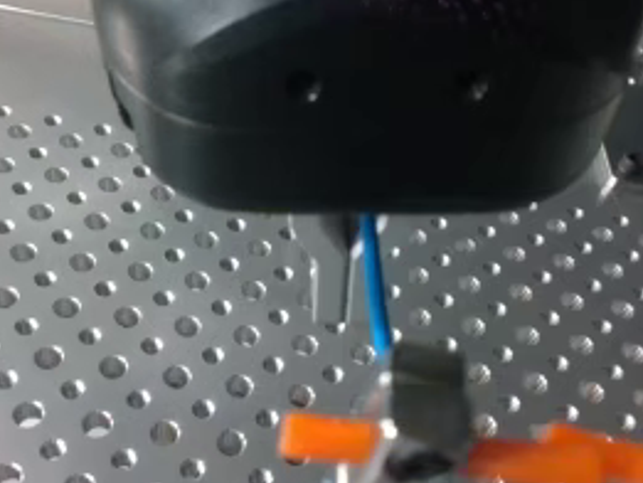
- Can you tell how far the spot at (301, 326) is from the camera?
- 10.1 inches
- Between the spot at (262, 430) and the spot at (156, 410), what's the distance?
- 1.3 inches
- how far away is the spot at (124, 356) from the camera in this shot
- 9.2 inches
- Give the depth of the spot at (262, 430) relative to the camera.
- 8.9 inches
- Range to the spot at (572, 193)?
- 13.0 inches
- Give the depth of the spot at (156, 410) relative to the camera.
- 8.8 inches
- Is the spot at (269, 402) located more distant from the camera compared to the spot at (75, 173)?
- No
